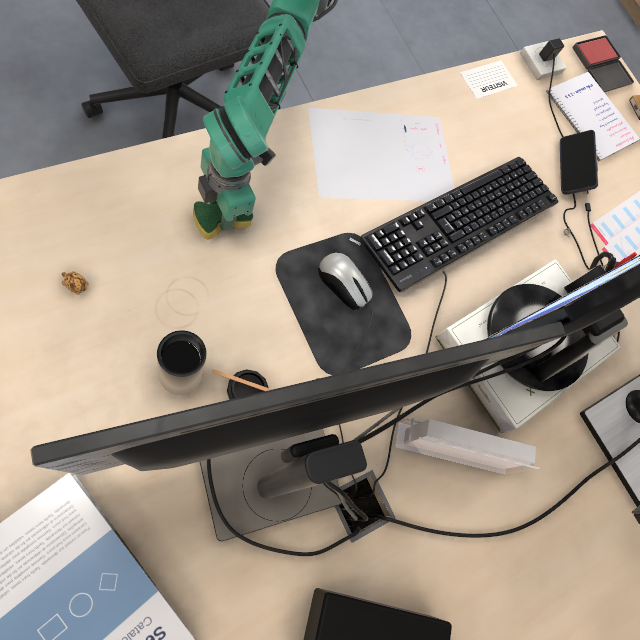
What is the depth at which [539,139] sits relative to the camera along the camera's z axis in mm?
1322

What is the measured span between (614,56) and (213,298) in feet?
3.946

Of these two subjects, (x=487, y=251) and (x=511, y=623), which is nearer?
(x=511, y=623)

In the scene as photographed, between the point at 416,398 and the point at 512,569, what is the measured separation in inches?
20.07

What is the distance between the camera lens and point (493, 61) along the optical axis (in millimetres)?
1369

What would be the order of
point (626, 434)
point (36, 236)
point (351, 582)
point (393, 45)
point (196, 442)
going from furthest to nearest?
point (393, 45)
point (626, 434)
point (36, 236)
point (351, 582)
point (196, 442)

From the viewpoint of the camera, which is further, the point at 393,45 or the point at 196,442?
the point at 393,45

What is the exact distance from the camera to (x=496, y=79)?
1.351 meters

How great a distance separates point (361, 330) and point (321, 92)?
4.550 ft

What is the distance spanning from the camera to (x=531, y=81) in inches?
54.24

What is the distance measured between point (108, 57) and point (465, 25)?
1453mm

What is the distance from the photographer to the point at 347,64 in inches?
87.28

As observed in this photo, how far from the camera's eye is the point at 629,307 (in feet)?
4.022

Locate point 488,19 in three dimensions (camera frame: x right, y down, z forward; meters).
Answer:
(0.722, -1.288, 2.490)

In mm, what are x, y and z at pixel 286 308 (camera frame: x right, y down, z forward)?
(-60, -21, 1037)

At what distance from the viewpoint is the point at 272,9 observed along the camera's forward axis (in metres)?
0.941

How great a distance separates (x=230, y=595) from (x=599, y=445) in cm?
72.2

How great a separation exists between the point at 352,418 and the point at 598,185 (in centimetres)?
96.0

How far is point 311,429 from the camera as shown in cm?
68.6

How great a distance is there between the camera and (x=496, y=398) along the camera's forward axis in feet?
3.342

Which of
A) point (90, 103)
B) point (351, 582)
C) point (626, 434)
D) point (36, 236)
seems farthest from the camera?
point (90, 103)

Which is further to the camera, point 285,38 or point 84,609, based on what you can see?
point 285,38

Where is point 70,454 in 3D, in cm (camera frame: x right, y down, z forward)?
(-20.3, 11.0, 47.4)
